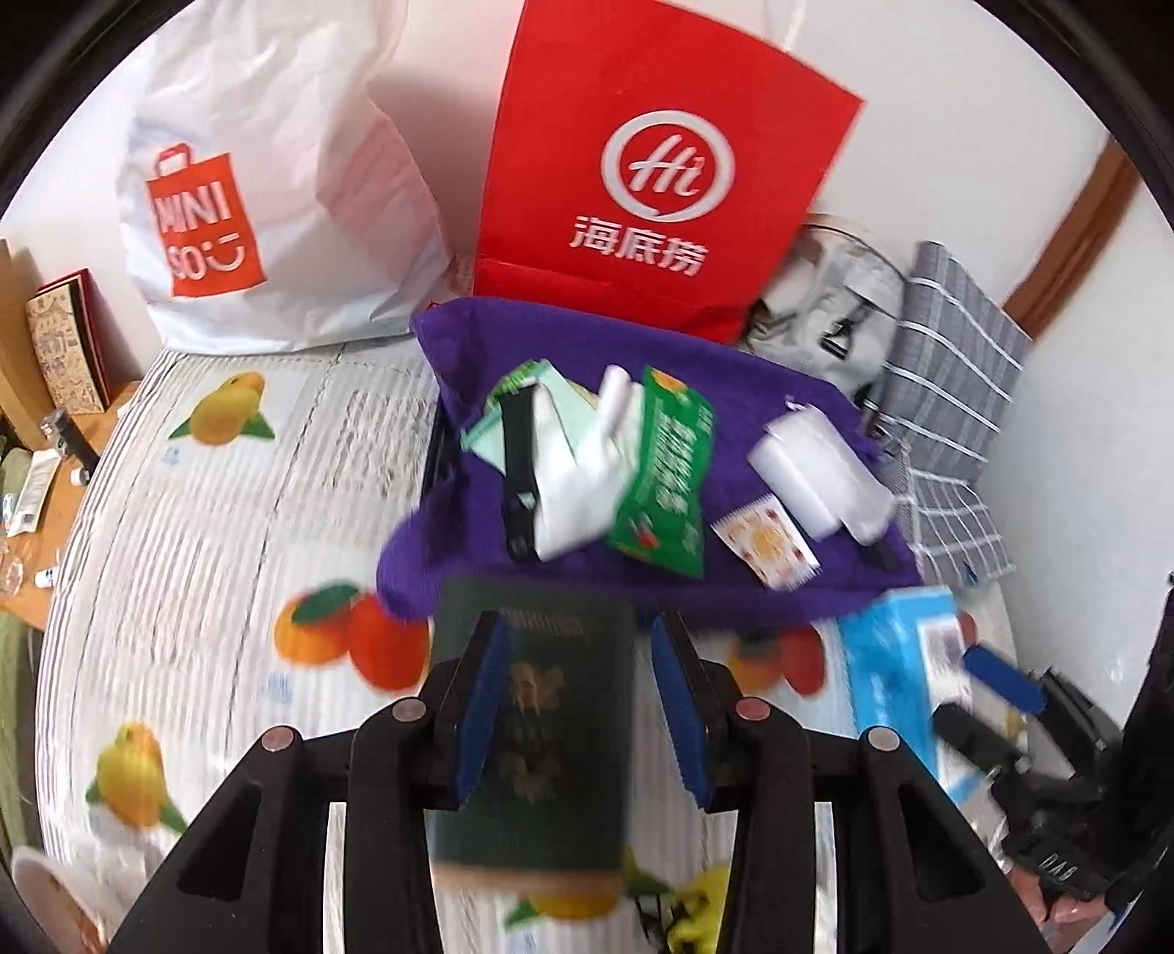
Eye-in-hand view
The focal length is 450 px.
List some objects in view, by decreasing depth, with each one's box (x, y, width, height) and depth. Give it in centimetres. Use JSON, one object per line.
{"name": "white backpack", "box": [746, 215, 158, 188], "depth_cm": 33.4}
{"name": "white plastic roll", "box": [767, 407, 129, 139], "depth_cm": 28.8}
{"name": "purple cloth", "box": [376, 298, 544, 330], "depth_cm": 27.3}
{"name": "green snack packet", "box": [609, 368, 106, 211], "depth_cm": 24.0}
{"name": "black strap", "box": [497, 385, 42, 178], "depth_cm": 23.1}
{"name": "blue and white packet", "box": [836, 587, 146, 218], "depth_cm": 21.1}
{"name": "dark green book", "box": [429, 578, 209, 316], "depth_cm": 12.9}

